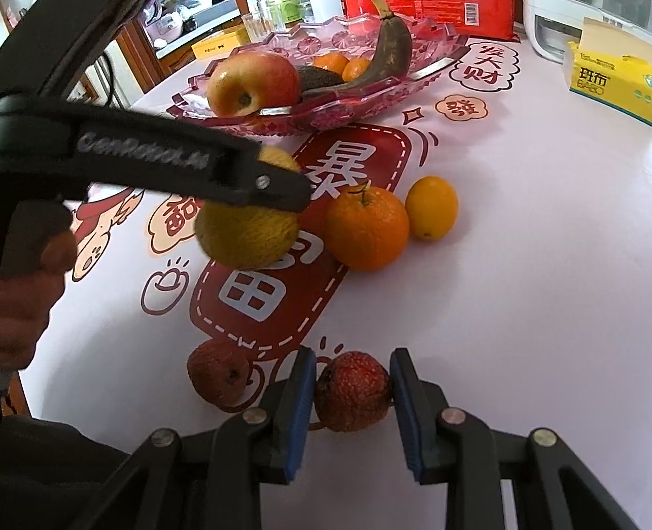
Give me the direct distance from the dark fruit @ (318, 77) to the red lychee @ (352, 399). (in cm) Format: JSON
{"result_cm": 25.1}
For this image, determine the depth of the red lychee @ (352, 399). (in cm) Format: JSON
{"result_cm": 9.9}
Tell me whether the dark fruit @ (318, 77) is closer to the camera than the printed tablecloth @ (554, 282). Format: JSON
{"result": false}
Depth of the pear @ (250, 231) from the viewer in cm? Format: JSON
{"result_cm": 14.2}
